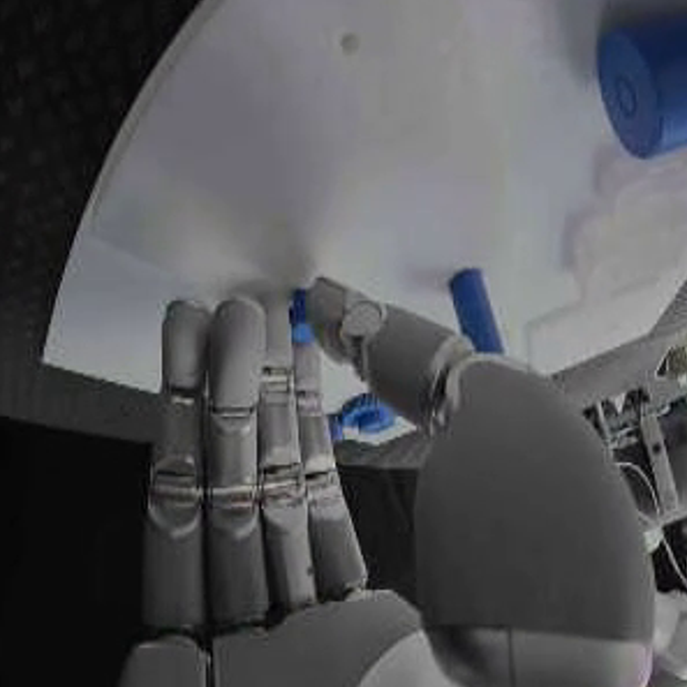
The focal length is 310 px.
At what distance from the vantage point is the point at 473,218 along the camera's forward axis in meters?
0.124

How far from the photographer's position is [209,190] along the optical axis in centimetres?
9.6

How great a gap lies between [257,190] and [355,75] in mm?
44

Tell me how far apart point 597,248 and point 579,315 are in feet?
0.213

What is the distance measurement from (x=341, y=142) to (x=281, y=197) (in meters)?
0.026

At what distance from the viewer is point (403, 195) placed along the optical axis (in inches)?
4.46

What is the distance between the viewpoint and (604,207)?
0.116 metres

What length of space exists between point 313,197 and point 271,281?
0.041 metres

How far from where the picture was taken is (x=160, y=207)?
0.313 feet

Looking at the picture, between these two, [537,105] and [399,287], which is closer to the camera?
[537,105]

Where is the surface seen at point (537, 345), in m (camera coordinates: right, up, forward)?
(0.162, 0.004, 0.228)

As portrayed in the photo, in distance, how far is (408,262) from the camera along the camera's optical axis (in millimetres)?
143

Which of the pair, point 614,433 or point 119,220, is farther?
point 614,433

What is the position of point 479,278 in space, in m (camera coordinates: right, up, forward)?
(0.060, 0.025, 0.129)

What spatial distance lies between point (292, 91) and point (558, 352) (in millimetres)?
286

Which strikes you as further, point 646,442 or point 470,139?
point 646,442

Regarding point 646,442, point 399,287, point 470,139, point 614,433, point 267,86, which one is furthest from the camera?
point 614,433

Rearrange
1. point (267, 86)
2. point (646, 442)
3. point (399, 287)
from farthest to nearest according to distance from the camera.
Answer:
point (646, 442)
point (399, 287)
point (267, 86)

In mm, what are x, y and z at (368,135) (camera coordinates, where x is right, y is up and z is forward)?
(7, 54, 93)

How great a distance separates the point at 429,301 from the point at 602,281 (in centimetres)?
12.6

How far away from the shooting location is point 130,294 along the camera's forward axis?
0.122 meters

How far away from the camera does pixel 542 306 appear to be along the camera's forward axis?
18.8cm

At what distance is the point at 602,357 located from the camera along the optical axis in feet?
1.020
